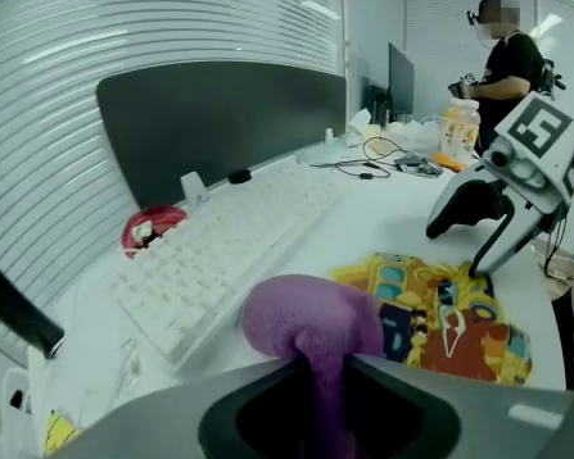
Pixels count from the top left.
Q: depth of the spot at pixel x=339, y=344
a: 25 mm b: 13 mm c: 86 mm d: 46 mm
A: c: 86 mm
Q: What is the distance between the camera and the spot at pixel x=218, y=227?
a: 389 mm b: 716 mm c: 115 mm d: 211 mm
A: d: 211 mm
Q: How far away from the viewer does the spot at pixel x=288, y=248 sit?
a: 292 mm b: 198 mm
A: b: 198 mm
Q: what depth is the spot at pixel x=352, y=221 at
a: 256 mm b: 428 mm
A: a: 256 mm
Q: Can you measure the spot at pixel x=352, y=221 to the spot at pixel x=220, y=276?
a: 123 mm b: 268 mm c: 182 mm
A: c: 182 mm
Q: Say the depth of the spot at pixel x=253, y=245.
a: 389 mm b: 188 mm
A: b: 188 mm
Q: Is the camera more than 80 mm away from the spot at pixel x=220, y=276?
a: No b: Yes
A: b: Yes
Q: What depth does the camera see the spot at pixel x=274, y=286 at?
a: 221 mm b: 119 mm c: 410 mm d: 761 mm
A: b: 119 mm
